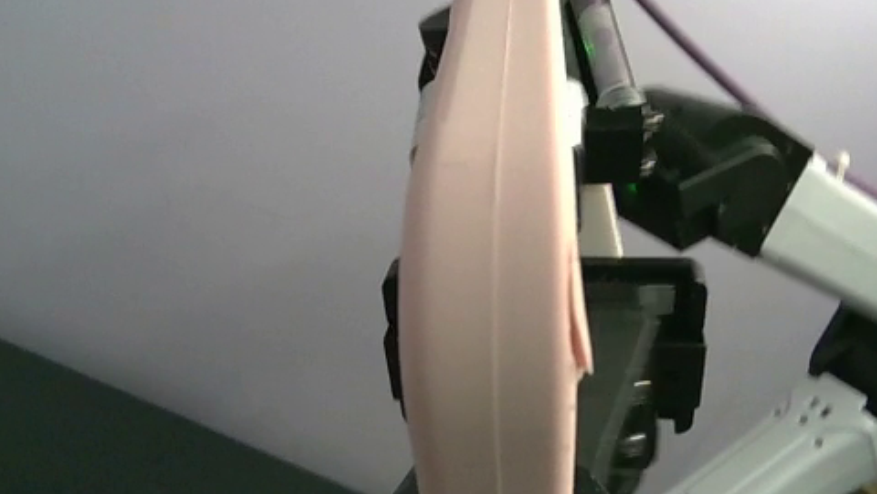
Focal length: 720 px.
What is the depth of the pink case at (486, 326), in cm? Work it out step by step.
Physical span ≈ 1.5 cm
Opposite edges: (400, 334), (585, 318)
Span in the image = √((585 - 400)² + (334 - 318)²) = 186 px
Distance from the camera = focal length × physical span / span in the image = 720 × 1.5 / 186 = 5.8 cm
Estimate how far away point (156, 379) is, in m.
0.70
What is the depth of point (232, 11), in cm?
64.9
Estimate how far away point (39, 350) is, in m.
0.70
